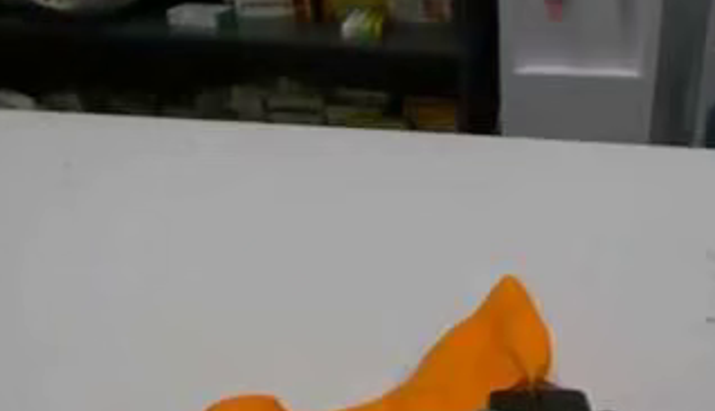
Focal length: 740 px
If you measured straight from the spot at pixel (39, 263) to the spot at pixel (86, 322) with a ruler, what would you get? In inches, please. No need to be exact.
~2 inches
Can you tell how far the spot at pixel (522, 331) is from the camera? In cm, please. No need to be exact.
~27 centimetres
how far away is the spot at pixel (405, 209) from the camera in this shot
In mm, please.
~375 millimetres
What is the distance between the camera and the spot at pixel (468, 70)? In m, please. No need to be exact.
~1.50 metres
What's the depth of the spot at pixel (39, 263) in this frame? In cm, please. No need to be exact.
~38 centimetres
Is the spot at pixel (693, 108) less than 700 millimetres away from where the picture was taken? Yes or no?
No
